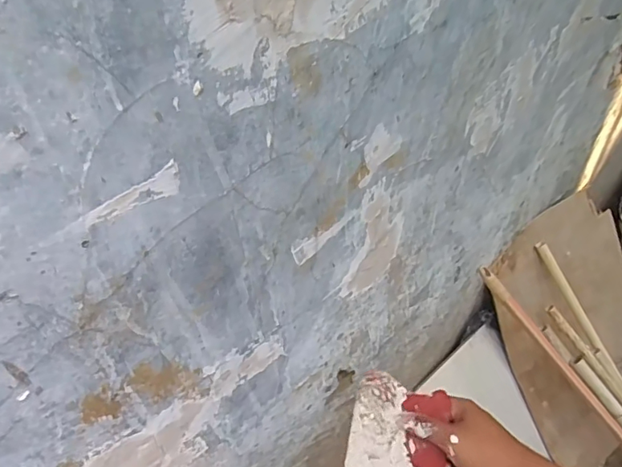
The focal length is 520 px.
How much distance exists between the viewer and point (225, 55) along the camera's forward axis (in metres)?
0.316

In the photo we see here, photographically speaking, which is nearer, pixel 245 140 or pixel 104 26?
pixel 104 26

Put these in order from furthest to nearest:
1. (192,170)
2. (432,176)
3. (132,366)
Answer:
(432,176) → (132,366) → (192,170)

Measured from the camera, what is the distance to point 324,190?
0.469 m

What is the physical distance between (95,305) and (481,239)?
73.2 centimetres

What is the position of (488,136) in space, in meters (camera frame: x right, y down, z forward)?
(0.235, -0.127, 0.691)

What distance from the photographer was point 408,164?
56.1 cm

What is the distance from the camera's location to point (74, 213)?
29.4 cm

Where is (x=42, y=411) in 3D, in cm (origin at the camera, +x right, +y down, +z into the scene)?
(-17.9, 11.9, 35.2)

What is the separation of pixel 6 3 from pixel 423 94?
14.56 inches

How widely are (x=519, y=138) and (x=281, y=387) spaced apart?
20.25 inches

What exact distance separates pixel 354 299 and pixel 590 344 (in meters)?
0.811

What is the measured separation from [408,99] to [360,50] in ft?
0.341

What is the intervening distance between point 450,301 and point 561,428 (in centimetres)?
63.2

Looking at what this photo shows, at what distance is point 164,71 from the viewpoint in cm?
29.3

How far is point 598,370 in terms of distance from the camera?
1.159 metres

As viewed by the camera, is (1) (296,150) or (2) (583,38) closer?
(1) (296,150)

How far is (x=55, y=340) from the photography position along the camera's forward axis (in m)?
0.328

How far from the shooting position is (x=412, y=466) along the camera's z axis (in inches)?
20.38

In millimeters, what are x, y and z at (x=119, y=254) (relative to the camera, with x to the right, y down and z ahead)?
(-119, 14, 332)

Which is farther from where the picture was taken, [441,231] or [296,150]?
[441,231]

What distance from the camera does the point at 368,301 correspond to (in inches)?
26.62

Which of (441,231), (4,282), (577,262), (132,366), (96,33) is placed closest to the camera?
(96,33)
